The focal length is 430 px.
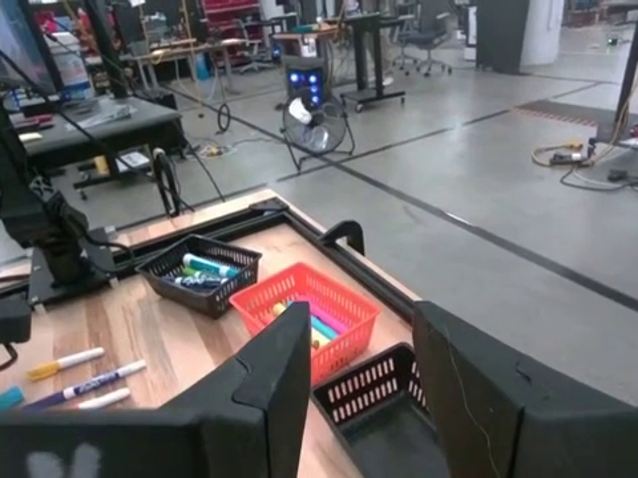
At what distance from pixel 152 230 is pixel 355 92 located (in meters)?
4.562

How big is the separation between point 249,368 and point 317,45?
4899mm

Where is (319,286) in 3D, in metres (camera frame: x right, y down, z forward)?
(0.001, 0.060, 0.550)

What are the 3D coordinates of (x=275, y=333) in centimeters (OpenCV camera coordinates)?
(-0.8, 1.9, 8.5)

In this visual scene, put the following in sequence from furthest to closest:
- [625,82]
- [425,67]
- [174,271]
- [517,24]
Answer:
[425,67], [517,24], [625,82], [174,271]

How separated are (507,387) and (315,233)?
67.3 centimetres

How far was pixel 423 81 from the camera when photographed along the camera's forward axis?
18.326 ft

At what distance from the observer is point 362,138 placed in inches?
157.57

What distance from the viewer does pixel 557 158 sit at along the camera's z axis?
306.0cm

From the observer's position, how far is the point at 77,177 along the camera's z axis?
3.569m

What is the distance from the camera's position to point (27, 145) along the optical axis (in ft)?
3.237

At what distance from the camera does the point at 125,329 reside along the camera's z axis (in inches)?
23.01

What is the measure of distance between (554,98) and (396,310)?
4770 mm

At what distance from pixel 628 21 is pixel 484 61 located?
4.989 feet

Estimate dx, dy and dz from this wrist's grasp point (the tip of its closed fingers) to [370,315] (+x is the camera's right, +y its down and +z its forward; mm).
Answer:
(46, 67, 373)

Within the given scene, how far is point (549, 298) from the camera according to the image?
1.818 meters

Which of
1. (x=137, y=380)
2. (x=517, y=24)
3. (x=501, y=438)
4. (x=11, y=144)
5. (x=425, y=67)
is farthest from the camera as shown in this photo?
(x=425, y=67)

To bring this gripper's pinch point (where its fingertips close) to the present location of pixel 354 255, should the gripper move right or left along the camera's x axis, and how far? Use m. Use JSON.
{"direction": "right", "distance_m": 0.043}

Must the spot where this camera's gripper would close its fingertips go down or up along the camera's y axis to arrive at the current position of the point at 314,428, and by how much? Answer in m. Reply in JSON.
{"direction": "down", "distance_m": 0.166}

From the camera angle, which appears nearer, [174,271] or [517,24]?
[174,271]

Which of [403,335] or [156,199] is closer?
[403,335]

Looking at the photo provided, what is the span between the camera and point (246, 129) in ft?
15.319

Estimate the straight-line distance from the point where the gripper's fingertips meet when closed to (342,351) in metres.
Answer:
0.366

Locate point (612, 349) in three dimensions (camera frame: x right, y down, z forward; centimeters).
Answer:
(105.3, 39.9, 152.8)

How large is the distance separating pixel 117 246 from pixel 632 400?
1.549 meters

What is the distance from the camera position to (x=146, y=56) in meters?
5.496
